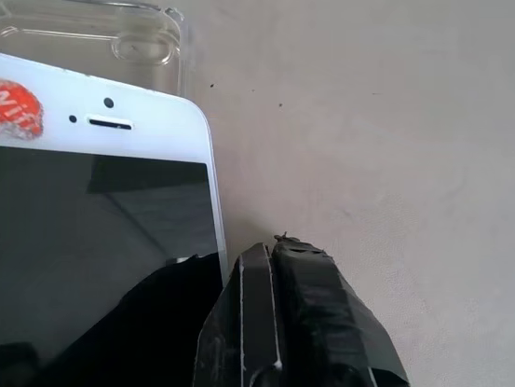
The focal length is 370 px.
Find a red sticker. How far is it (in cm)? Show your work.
Position in the image: (4, 104)
Edge pixels: (1, 133), (8, 81)
Size in pixels = sqrt((8 - 1)^2 + (133 - 81)^2) = 52 px
Physical size: about 1.1 cm
Distance from the camera = focal length * physical size / size in pixels = 370 * 1.1 / 52 = 7.8 cm
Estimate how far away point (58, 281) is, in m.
0.08
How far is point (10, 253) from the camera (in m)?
0.07
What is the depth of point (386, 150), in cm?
12.2
